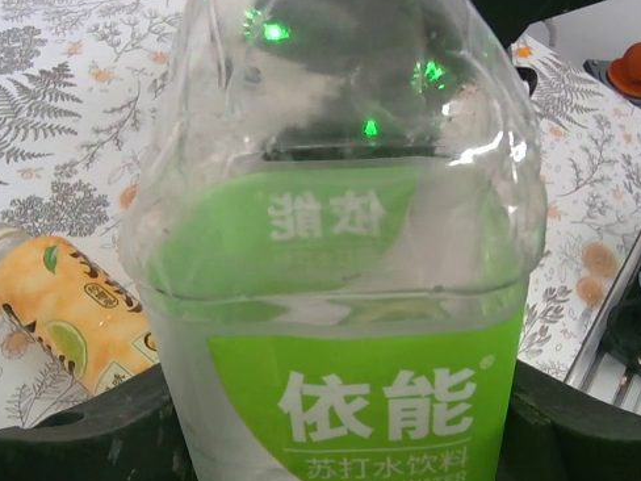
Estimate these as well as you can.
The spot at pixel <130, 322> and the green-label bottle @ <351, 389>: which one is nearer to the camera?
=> The green-label bottle @ <351, 389>.
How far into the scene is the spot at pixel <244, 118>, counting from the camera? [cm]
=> Roughly 7.0 cm.
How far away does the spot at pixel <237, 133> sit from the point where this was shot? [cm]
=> Roughly 7.0 cm.
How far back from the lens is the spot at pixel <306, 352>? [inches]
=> Roughly 2.6 in.
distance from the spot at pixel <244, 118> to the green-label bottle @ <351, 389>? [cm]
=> Roughly 3.9 cm.
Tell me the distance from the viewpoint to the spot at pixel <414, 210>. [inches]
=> Roughly 2.5 in.
